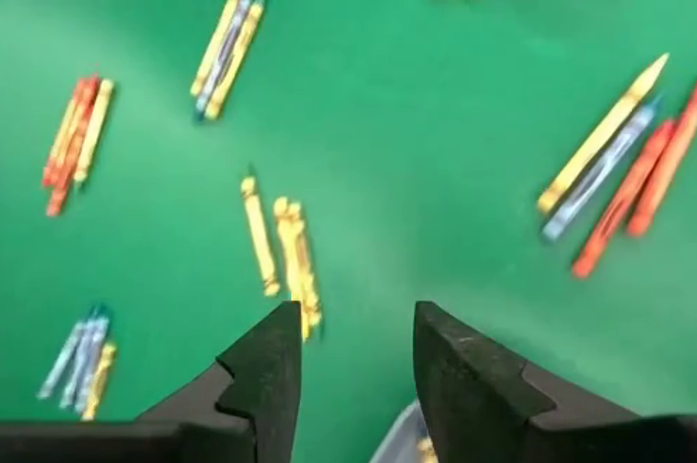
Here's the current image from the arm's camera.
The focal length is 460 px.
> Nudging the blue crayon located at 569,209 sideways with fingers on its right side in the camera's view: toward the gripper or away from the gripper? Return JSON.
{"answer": "toward the gripper"}
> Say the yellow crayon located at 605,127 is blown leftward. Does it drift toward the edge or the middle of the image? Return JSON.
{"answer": "the middle"}
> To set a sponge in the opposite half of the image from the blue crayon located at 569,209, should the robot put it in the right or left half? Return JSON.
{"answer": "left"}
